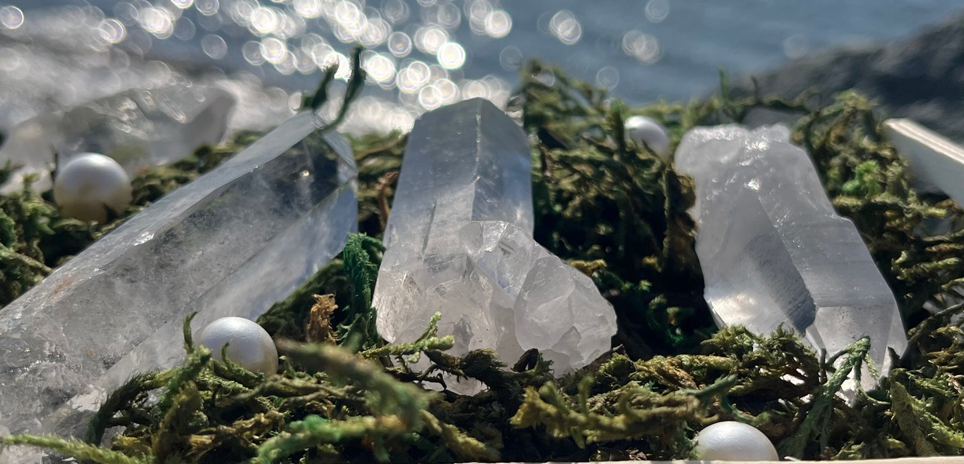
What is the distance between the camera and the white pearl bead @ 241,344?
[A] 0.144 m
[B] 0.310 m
[A] 0.144 m
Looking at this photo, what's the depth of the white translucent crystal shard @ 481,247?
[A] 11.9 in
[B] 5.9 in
[B] 5.9 in
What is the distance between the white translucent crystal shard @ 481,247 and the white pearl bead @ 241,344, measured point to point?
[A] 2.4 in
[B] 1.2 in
[B] 1.2 in
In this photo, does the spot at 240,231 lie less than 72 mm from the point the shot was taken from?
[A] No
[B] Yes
[A] No
